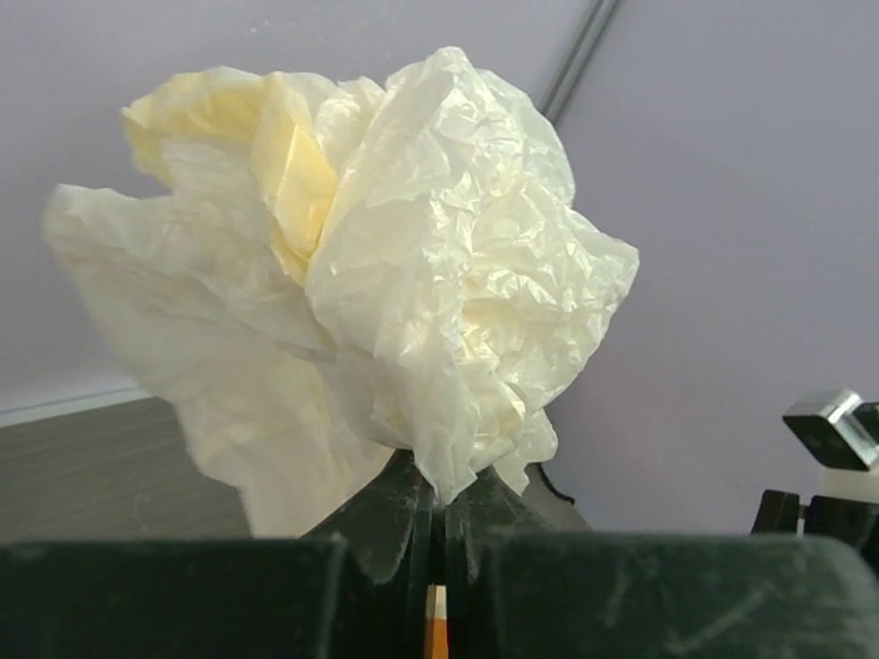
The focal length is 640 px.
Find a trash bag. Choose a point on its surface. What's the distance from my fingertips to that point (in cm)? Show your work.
Where the fingertips would meet: at (438, 436), depth ≈ 14.9 cm
Trash bag: at (360, 292), depth ≈ 11.1 cm
Ahead = object depth − fingertip depth = 11.1 − 14.9 = -3.8 cm
Right of the fingertips ≈ -1.3 cm
Down from the fingertips ≈ -2.9 cm
Total distance = √(ahead² + right² + down²) = √((-3.8)² + (-1.3)² + (-2.9)²) = 5.0 cm
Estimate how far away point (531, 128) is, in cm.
13.6
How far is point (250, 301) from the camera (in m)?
0.13
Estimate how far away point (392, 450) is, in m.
0.12
